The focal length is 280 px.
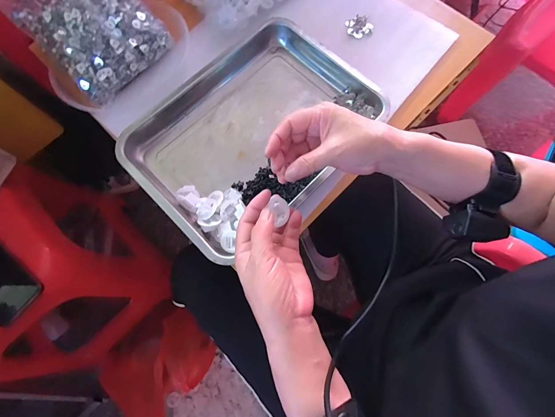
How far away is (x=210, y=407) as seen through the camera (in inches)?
32.70

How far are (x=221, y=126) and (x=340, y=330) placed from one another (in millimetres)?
382

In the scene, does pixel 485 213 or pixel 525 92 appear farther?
pixel 525 92

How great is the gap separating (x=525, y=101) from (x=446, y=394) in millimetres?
1281

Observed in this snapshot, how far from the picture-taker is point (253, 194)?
17.13 inches

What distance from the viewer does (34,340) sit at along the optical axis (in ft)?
2.673

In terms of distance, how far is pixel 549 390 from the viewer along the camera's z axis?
0.167m

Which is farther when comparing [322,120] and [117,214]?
[117,214]

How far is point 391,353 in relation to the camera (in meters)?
0.337

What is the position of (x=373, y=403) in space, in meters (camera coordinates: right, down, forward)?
(0.104, 0.212, 0.308)

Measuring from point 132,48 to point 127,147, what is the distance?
177mm

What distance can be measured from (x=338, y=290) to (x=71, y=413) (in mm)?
1063

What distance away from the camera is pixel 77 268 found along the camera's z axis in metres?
0.533

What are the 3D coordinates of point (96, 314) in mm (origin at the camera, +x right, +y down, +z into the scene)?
(-686, 401, 1077)

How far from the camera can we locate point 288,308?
0.275 meters

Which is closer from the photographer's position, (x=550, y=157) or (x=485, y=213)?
(x=485, y=213)

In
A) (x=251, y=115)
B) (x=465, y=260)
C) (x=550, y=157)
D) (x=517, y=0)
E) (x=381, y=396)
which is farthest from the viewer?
(x=517, y=0)

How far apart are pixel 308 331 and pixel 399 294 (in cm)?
19.7

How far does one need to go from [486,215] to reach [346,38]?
0.397 meters

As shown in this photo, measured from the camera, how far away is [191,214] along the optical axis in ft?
1.411

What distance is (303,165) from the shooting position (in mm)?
306

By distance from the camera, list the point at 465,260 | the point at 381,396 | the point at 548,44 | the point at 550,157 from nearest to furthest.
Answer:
the point at 381,396 → the point at 465,260 → the point at 550,157 → the point at 548,44

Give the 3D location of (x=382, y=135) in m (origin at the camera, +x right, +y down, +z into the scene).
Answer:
(0.110, -0.076, 0.296)
